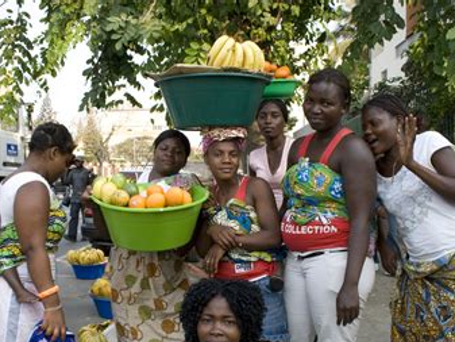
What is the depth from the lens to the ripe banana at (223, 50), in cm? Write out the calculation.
Opposite edges: (233, 38), (214, 66)
True span across the view ~ 16.9 cm
Apparent span = sqrt((233 - 214)**2 + (66 - 38)**2) = 34 px
Focal length ~ 560 px
Depth = focal length * true span / apparent span = 560 * 16.9 / 34 = 278.4 cm
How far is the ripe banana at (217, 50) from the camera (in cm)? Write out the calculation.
Opposite edges: (225, 34), (207, 65)
True span across the view ~ 17.9 cm
Apparent span = sqrt((225 - 207)**2 + (65 - 34)**2) = 36 px
Depth = focal length * true span / apparent span = 560 * 17.9 / 36 = 278.4 cm
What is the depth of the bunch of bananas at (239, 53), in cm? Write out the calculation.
Opposite edges: (207, 55), (265, 61)
True span across the view ~ 29.0 cm
Apparent span = sqrt((265 - 207)**2 + (61 - 55)**2) = 58 px
Depth = focal length * true span / apparent span = 560 * 29.0 / 58 = 280.0 cm
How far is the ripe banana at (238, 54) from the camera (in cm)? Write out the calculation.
Opposite edges: (239, 42), (236, 67)
True span across the view ~ 12.4 cm
Apparent span = sqrt((239 - 236)**2 + (67 - 42)**2) = 25 px
Depth = focal length * true span / apparent span = 560 * 12.4 / 25 = 277.8 cm
